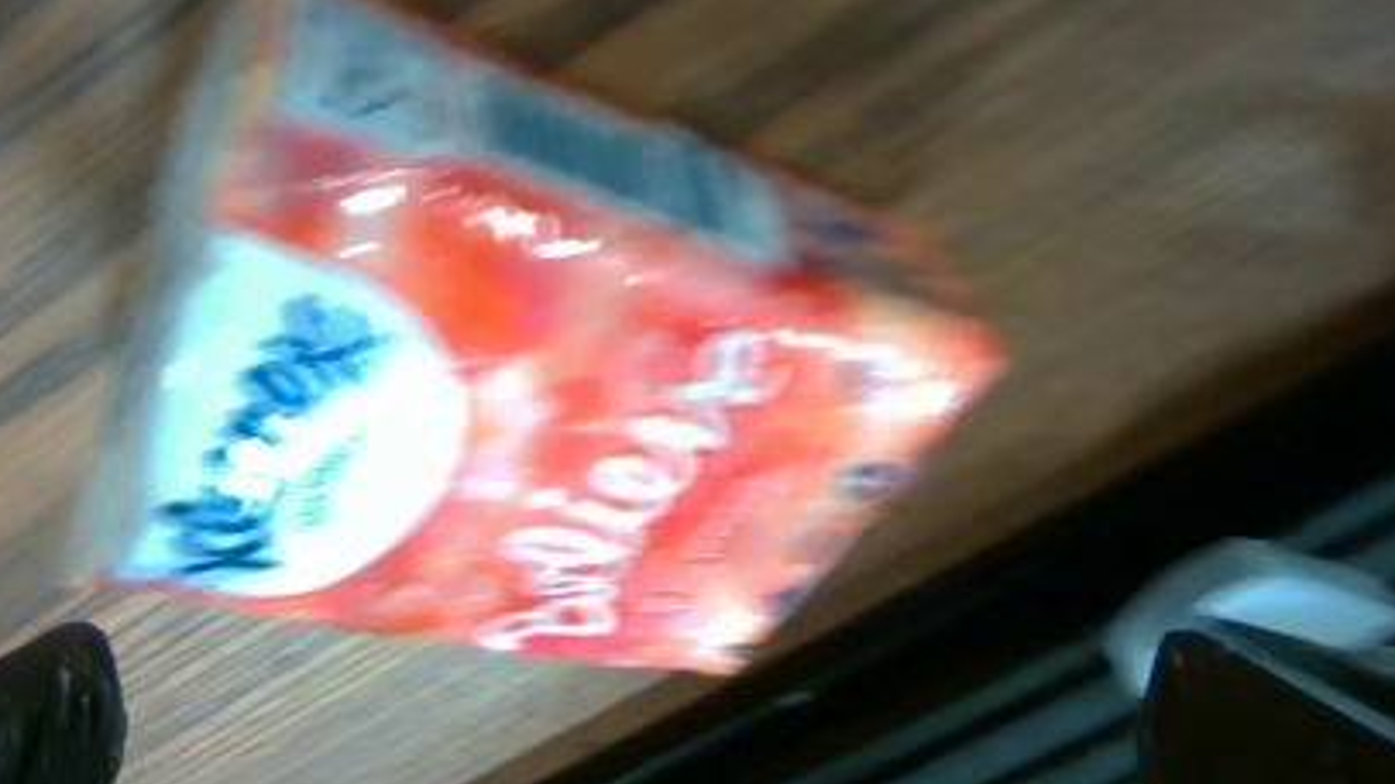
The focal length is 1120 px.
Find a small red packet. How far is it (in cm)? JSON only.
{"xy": [548, 379], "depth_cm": 9.1}
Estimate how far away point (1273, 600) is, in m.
0.138
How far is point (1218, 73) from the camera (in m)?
0.124
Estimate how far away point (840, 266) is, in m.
0.100
